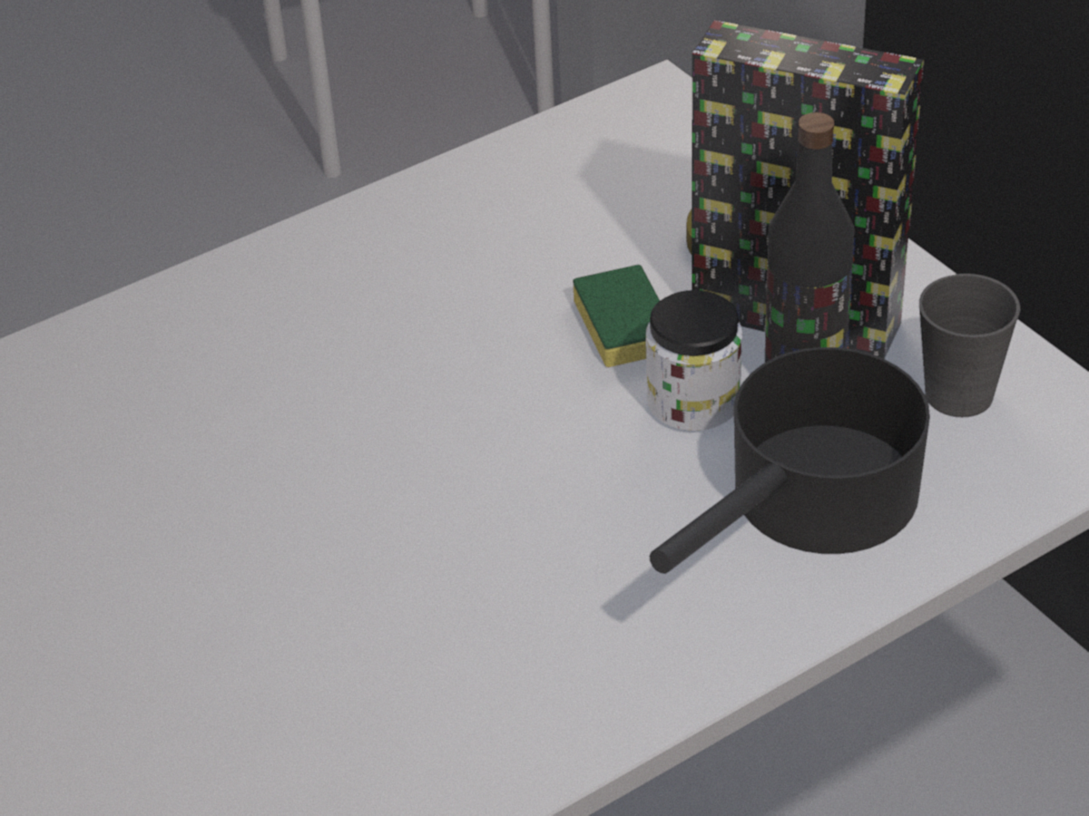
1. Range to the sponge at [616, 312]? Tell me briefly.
It's roughly 2.13 m from the lens.
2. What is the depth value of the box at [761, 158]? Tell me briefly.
Maybe 2.00 m.
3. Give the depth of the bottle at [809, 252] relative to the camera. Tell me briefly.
Roughly 1.93 m.
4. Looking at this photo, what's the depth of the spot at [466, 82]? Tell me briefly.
Estimated at 3.86 m.
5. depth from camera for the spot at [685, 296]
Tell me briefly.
2.02 m or so.
